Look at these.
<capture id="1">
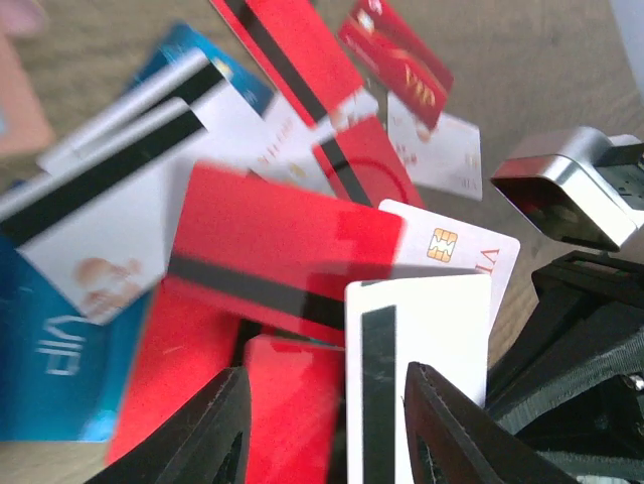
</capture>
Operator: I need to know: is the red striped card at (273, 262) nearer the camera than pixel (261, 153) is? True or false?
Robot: true
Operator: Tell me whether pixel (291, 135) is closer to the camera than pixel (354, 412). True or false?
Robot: false
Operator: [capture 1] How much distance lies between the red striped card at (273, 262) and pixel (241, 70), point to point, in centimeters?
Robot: 10.2
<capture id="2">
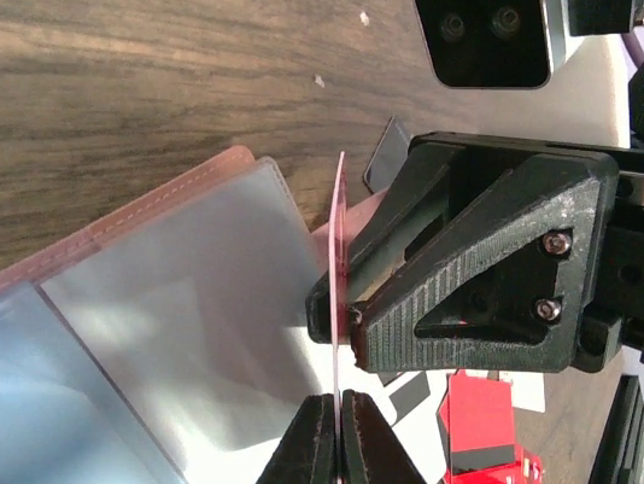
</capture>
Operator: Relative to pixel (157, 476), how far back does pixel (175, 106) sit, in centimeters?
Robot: 3.6
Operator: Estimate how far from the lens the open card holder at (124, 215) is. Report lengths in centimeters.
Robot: 12.5
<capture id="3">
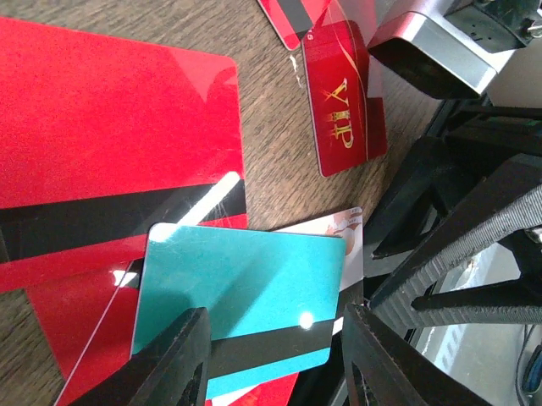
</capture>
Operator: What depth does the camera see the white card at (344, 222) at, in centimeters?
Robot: 14.7
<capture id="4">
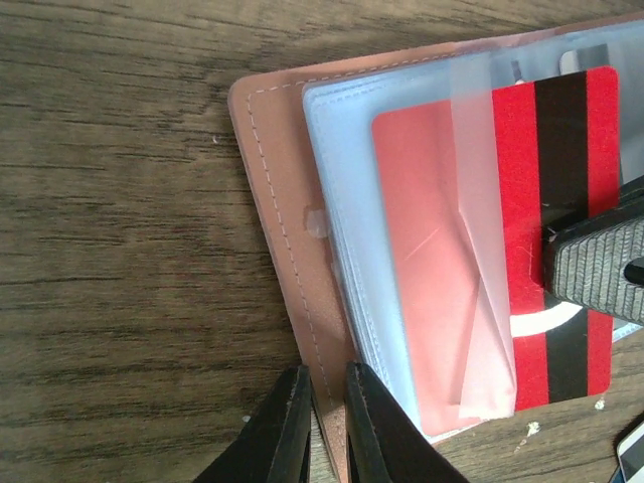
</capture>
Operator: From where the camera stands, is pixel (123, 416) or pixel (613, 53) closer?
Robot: pixel (123, 416)
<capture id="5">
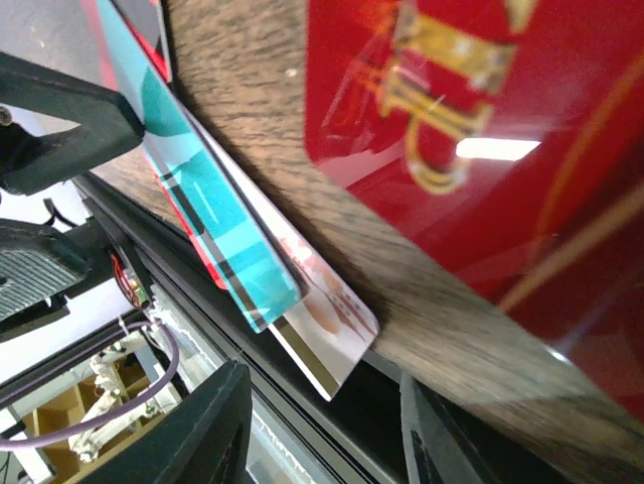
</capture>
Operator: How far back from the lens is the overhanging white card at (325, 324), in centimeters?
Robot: 8.4
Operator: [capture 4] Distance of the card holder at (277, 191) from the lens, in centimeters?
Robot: 8.9
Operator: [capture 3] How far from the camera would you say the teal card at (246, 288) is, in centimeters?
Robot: 11.0
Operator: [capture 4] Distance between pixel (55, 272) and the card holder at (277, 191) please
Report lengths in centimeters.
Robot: 4.7
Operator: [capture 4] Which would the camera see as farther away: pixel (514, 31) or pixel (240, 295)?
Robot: pixel (514, 31)
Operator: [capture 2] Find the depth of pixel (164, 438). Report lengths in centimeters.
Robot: 10.9
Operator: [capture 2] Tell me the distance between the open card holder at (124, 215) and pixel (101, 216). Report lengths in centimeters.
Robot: 0.6
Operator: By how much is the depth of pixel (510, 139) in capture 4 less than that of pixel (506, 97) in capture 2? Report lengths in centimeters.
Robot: 7.0
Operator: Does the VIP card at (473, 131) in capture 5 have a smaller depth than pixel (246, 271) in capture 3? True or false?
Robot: true
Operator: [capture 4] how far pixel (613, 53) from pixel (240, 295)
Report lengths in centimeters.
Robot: 12.7
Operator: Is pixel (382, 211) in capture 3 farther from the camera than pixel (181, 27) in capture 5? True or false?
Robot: true
